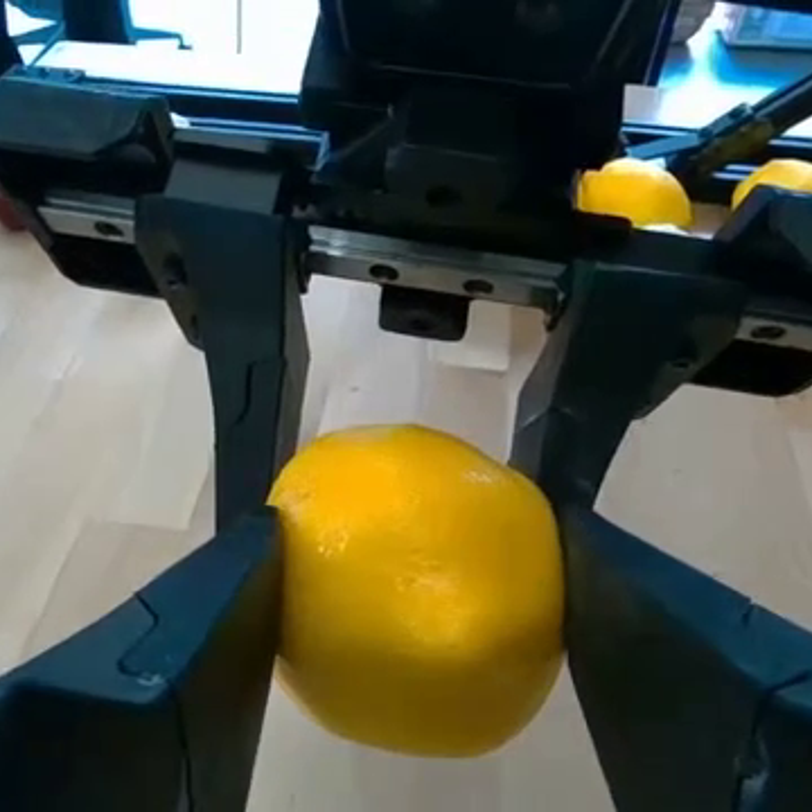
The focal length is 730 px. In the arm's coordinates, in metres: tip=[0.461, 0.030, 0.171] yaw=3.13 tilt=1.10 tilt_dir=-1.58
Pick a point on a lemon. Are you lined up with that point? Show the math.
Lemon: pixel (418, 589)
Going straight down, the gripper lands at: (426, 540)
Offset right in the image ≈ -0.003 m
Offset up in the image ≈ -0.015 m
Image right, in the arm's axes = (cos(yaw), sin(yaw)) = (cos(3.13), sin(3.13)) = (-1.000, 0.012)
Image up, in the arm's axes = (-sin(yaw), cos(yaw)) = (-0.012, -1.000)
Move = offset right * image right + offset up * image up = -0.003 * (-1.000, 0.012) + (-0.015) * (-0.012, -1.000) = (0.003, 0.015) m
Target = tip + move = (0.461, 0.030) + (0.003, 0.015) = (0.464, 0.045) m
Length of the move = sqrt(0.003^2 + 0.015^2) = 0.015 m
Lined up (within 0.02 m)? 0.015 < 0.02, so yes
